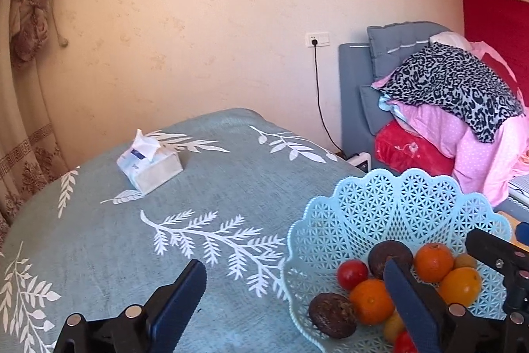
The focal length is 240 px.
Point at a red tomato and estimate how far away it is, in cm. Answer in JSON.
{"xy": [352, 272], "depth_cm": 19.5}
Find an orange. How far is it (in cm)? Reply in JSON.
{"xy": [370, 298], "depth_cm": 16.7}
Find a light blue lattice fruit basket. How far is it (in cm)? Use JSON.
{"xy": [415, 208], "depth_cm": 24.4}
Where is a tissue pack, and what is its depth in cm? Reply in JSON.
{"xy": [149, 164], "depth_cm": 34.3}
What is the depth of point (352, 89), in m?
1.437
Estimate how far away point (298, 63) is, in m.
1.279
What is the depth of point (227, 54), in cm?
104.5
